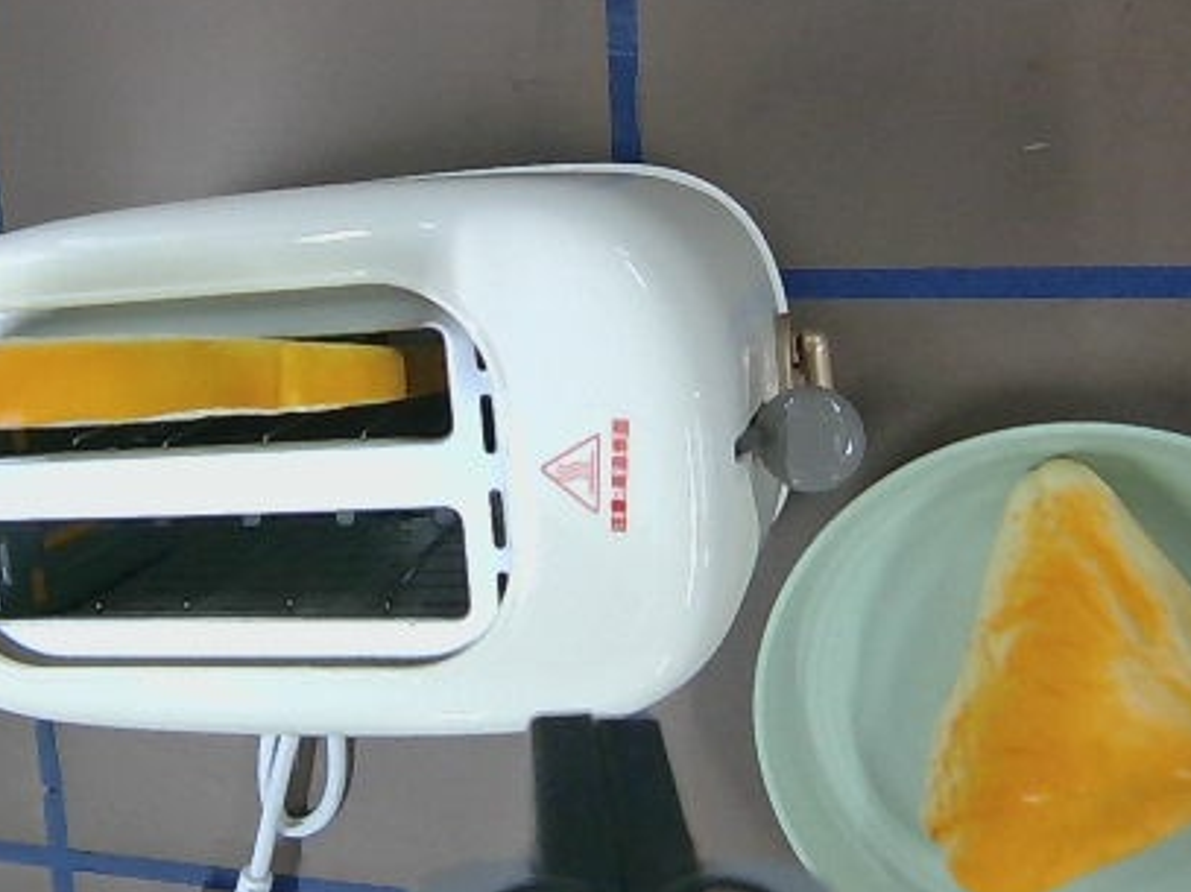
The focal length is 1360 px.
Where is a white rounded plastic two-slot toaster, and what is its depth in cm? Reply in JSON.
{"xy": [519, 542], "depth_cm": 30.4}
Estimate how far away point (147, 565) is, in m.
0.37
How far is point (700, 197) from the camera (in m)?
0.41
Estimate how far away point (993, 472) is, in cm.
42.6
